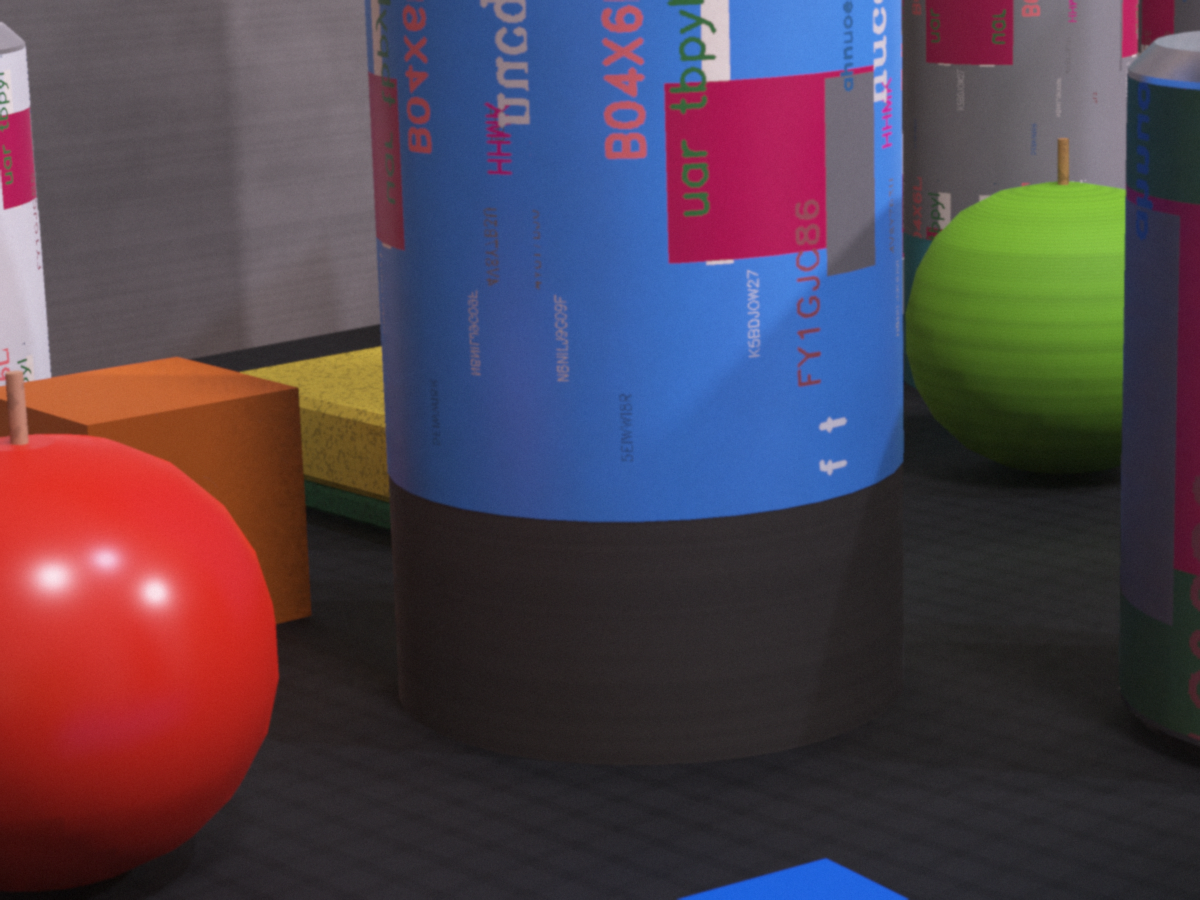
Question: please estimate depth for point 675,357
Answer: about 41.4 cm

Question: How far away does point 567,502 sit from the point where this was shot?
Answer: about 42.1 cm

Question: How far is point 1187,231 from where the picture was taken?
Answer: about 40.3 cm

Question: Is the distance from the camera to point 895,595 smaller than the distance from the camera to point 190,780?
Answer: no

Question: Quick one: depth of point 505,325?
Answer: about 41.8 cm

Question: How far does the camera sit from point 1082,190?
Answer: about 59.5 cm

